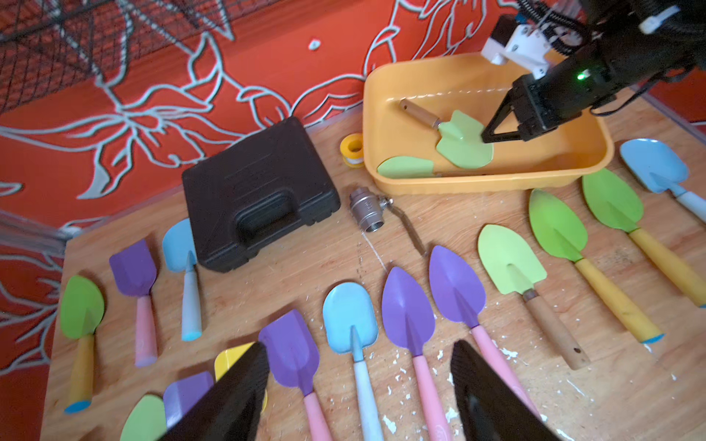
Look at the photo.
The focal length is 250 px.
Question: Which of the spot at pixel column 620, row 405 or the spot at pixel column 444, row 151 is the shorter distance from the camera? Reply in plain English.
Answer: The nearer one is the spot at pixel column 620, row 405.

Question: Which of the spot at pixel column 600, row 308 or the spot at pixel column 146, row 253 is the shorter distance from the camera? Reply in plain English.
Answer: The nearer one is the spot at pixel column 600, row 308.

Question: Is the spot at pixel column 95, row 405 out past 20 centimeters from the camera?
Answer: yes

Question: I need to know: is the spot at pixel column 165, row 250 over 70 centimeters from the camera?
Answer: no

